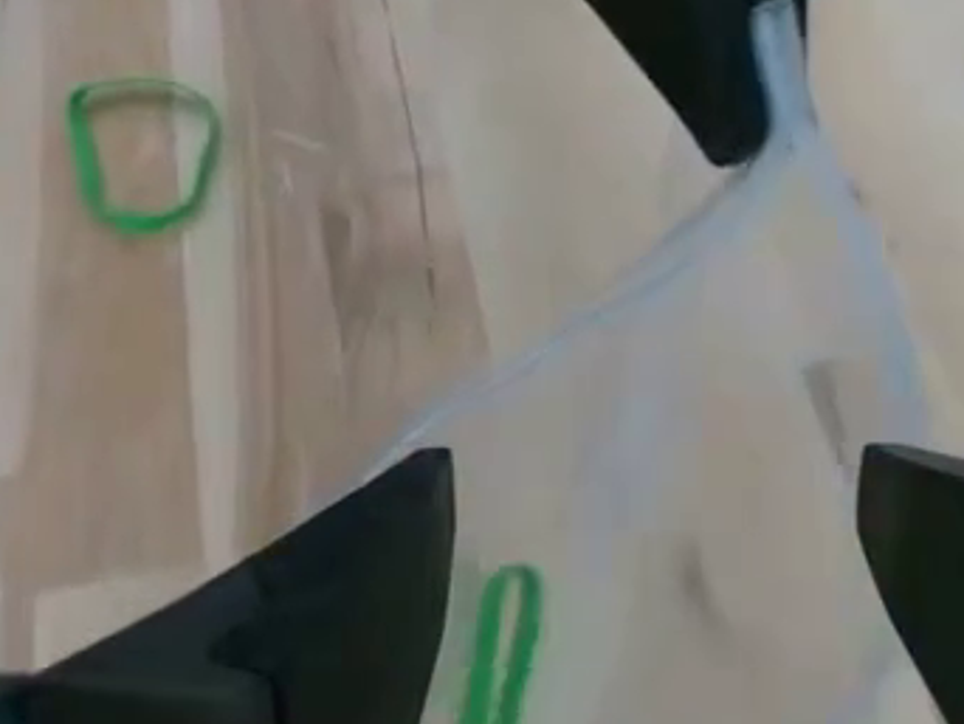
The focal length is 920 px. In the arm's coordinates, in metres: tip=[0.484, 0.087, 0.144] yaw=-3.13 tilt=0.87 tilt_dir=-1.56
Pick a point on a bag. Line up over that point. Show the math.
Bag: at (669, 643)
Going straight down, the gripper lands at: (617, 668)
Offset right in the image ~ 0.014 m
Offset up in the image ~ 0.006 m
Image right, in the arm's axes = (cos(yaw), sin(yaw)) = (cos(-3.13), sin(-3.13)) = (-1.000, -0.012)
Image up, in the arm's axes = (-sin(yaw), cos(yaw)) = (0.012, -1.000)
Move = offset right * image right + offset up * image up = 0.014 * (-1.000, -0.012) + 0.006 * (0.012, -1.000) = (-0.014, -0.006) m
Goal = tip + move = (0.484, 0.087) + (-0.014, -0.006) = (0.470, 0.081) m
Distance to move = sqrt((-0.014)**2 + (-0.006)**2) = 0.015 m
Lined up already (within 0.02 m)? 0.015 < 0.02, so yes
